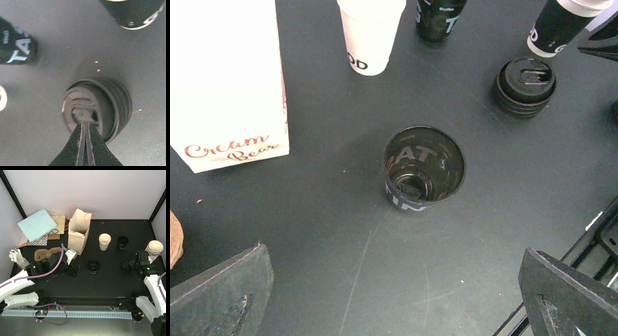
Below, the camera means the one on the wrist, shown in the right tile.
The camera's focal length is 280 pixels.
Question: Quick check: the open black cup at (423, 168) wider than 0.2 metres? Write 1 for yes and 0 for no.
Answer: 0

